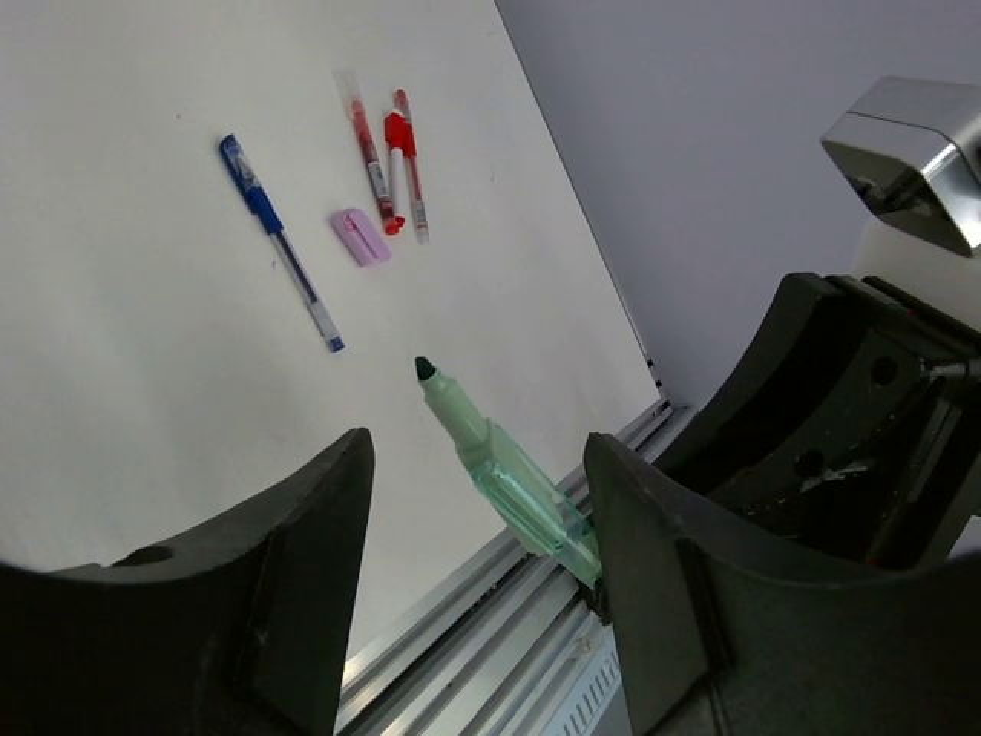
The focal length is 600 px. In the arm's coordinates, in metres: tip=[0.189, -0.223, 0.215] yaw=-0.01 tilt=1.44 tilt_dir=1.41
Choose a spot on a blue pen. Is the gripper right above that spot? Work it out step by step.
Blue pen: at (281, 246)
Going straight down, the gripper lands at: (152, 561)
Error right in the picture: about 0.022 m
Error up in the picture: about 0.197 m
Picture right, in the arm's axes = (cos(yaw), sin(yaw)) = (cos(-0.01), sin(-0.01)) = (1.000, -0.010)
Picture up, in the arm's axes = (-sin(yaw), cos(yaw)) = (0.010, 1.000)
Move = error right * picture right + error up * picture up = 0.022 * (1.000, -0.010) + 0.197 * (0.010, 1.000) = (0.024, 0.197) m
New position = tip + move = (0.189, -0.223) + (0.024, 0.197) = (0.213, -0.026) m
Length of the move = sqrt(0.024^2 + 0.197^2) = 0.198 m
Lined up (within 0.02 m)? 0.198 >= 0.02, so no
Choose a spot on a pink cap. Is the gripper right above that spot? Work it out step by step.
Pink cap: at (362, 238)
Going straight down, the gripper lands at: (152, 561)
Error right in the picture: about 0.073 m
Error up in the picture: about 0.231 m
Picture right, in the arm's axes = (cos(yaw), sin(yaw)) = (cos(-0.01), sin(-0.01)) = (1.000, -0.010)
Picture up, in the arm's axes = (-sin(yaw), cos(yaw)) = (0.010, 1.000)
Move = error right * picture right + error up * picture up = 0.073 * (1.000, -0.010) + 0.231 * (0.010, 1.000) = (0.075, 0.230) m
New position = tip + move = (0.189, -0.223) + (0.075, 0.230) = (0.264, 0.007) m
Length of the move = sqrt(0.075^2 + 0.230^2) = 0.242 m
Lined up (within 0.02 m)? 0.242 >= 0.02, so no
